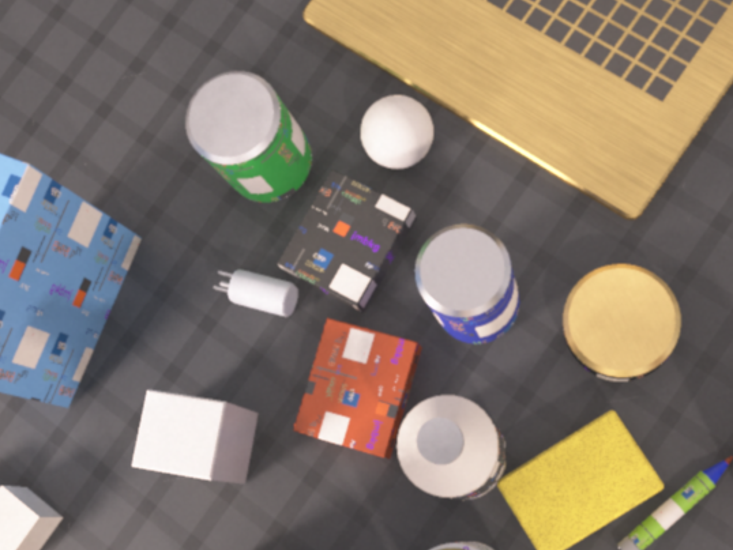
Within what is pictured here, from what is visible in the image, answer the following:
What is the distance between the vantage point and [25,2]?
1016mm

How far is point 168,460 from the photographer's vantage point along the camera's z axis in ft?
2.64

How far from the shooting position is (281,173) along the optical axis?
2.875ft

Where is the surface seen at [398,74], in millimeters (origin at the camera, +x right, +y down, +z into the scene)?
(27, -166, 919)

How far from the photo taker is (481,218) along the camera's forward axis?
35.10 inches

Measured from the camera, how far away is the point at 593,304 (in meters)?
0.82

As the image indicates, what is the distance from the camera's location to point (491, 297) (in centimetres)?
75.2

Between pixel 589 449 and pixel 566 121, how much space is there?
0.26 metres

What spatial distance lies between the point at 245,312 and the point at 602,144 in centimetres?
31.7

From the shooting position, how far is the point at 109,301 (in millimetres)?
926

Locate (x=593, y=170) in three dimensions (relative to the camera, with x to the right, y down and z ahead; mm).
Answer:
(178, -82, 871)

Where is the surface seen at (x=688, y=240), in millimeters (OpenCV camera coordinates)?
(249, -27, 857)

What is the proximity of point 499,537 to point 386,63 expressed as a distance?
1.289ft

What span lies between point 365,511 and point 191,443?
0.492 ft

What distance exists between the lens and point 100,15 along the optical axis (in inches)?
39.29

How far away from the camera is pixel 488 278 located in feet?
2.48
